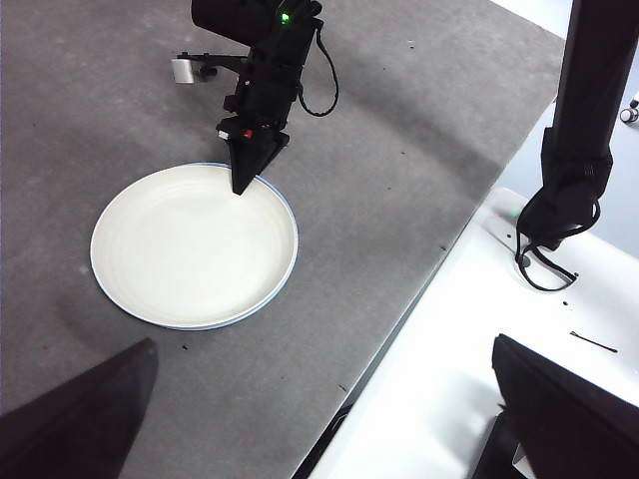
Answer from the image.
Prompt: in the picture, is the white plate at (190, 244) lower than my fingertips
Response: No.

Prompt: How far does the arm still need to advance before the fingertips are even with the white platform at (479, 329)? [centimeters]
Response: 33.7 cm in the pointing direction.

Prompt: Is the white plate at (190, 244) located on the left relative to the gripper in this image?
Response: yes

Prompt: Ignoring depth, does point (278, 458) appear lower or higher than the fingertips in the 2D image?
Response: In the 2D image, point (278, 458) appears lower than the fingertips.

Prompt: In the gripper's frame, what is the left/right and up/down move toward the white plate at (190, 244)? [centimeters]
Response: To center the white plate at (190, 244) on the tool axis, the gripper moves 15.2 cm to the left and 11.0 cm down.

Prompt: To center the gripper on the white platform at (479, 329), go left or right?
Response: The answer is right.

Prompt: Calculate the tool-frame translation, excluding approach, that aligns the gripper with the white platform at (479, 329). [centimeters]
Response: It's 17.0 cm to the right and 20.2 cm down in the gripper's frame.

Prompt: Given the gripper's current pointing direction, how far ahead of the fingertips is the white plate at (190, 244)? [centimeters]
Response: Approx. 36.3 cm.

